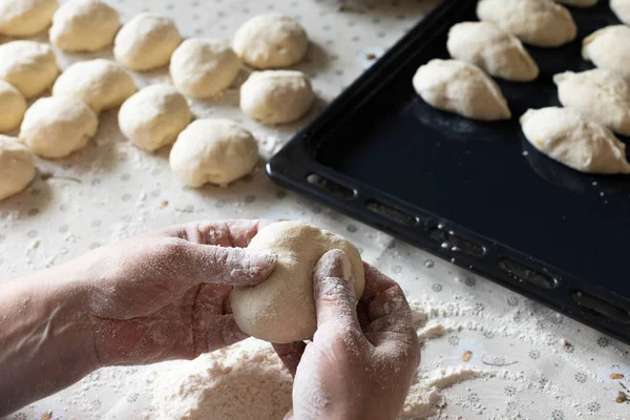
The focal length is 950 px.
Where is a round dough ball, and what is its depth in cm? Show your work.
Position in the image: (290, 282)
Opposite edges: (254, 336), (323, 230)
Size in pixels = √((323 - 254)² + (336 - 230)²) = 126 px
Real size ≈ 7.2 cm
Distance = focal length · real size / size in pixels = 950 · 7.2 / 126 = 54.3 cm
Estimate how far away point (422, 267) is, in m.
0.674
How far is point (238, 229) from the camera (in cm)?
59.4
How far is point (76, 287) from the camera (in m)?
0.560
